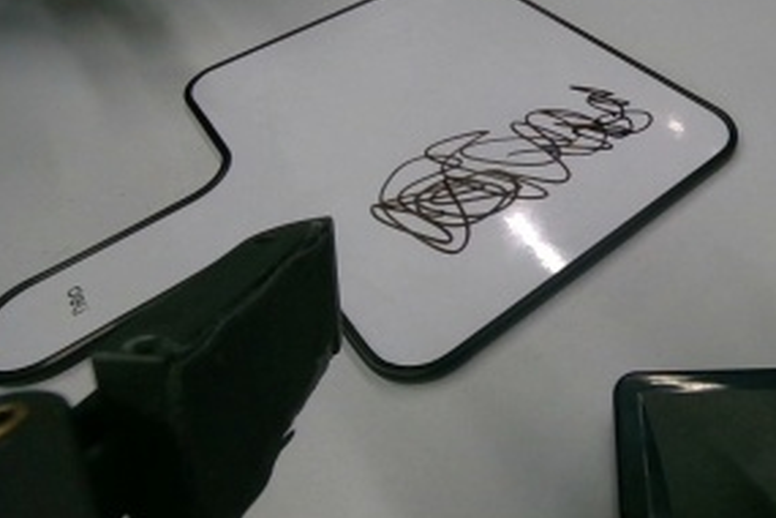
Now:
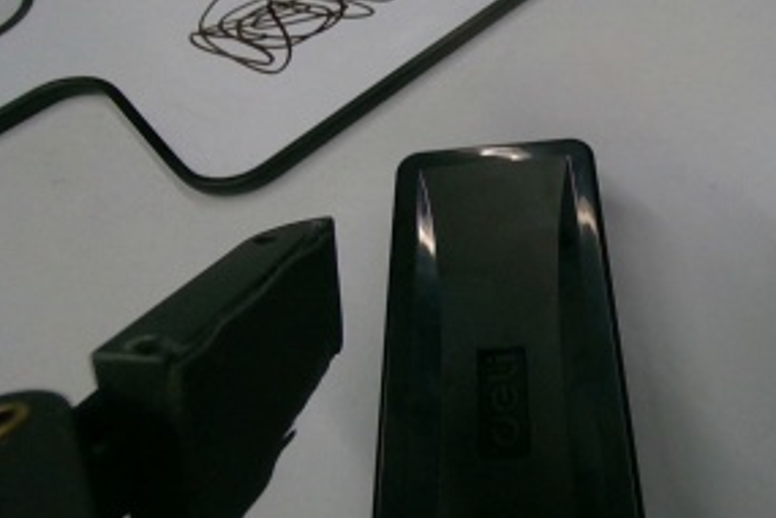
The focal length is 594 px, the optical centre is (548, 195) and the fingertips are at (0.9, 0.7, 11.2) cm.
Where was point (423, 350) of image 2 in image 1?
out of view
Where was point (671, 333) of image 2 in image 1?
out of view
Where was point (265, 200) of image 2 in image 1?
[448, 390]
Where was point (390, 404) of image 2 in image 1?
out of view
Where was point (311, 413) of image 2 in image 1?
out of view
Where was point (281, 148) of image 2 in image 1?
[467, 337]
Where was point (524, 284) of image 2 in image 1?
out of view
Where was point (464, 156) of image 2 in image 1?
[685, 382]
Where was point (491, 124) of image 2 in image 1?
[676, 323]
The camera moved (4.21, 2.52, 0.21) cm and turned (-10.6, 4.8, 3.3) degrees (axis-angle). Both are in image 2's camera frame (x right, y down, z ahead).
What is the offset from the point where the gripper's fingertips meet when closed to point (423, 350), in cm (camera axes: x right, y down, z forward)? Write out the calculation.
Match in image 1: out of view, so can't triangulate
Depth by eye ≈ 12.4 cm
Right of the camera = (x - centre x) · depth / focal length = (423 - 548) · 12.4 / 594 = -2.6 cm
Down from the camera = (y - centre y) · depth / focal length = (350 - 195) · 12.4 / 594 = 3.2 cm
From the fingertips = (right, down, depth) - fingertips = (-2.6, 3.2, 12.4) - (0.9, 0.7, 11.2) = (-3.5, 2.5, 1.2) cm
Between the fingers? no
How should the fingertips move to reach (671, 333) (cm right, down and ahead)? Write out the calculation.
Match in image 1: out of view, so can't triangulate
Depth by eye ≈ 14.9 cm
Right of the camera = (x - centre x) · depth / focal length = (671 - 548) · 14.9 / 594 = 3.1 cm
Down from the camera = (y - centre y) · depth / focal length = (333 - 195) · 14.9 / 594 = 3.5 cm
From the fingertips = (right, down, depth) - fingertips = (3.1, 3.5, 14.9) - (0.9, 0.7, 11.2) = (2.2, 2.8, 3.7) cm
Between the fingers? no
